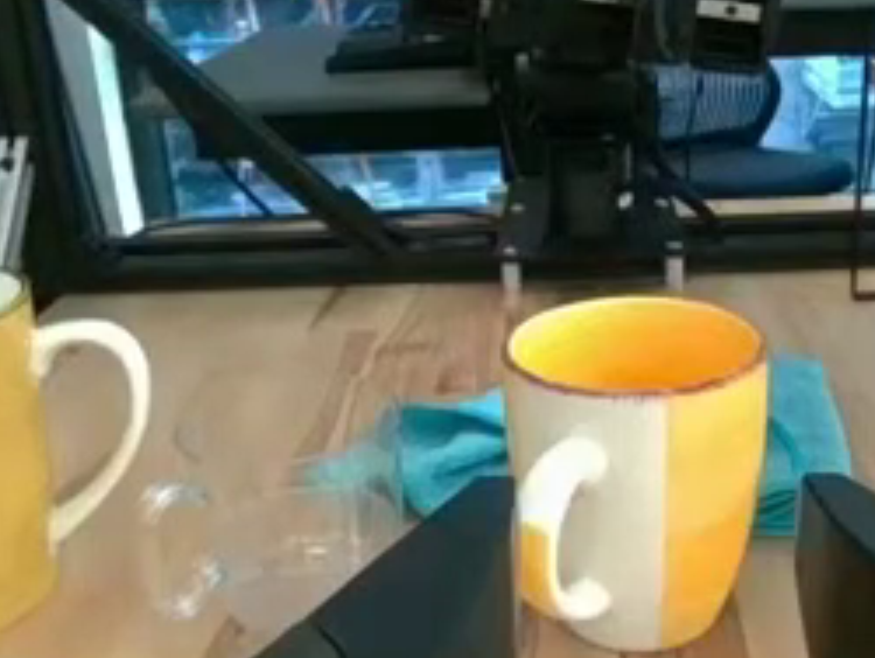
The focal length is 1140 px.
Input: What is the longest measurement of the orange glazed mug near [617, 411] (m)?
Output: 0.12 m.
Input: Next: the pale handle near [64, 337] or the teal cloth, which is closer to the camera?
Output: The pale handle.
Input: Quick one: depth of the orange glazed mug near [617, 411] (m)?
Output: 0.34 m.
